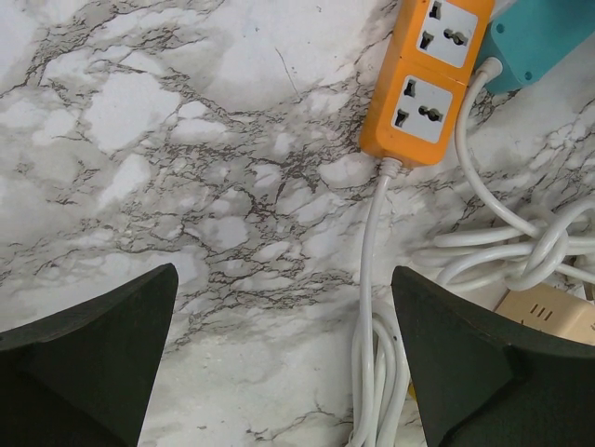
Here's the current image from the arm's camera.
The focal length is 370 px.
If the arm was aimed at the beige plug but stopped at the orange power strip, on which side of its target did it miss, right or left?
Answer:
left
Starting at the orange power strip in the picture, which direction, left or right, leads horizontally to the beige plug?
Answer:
right
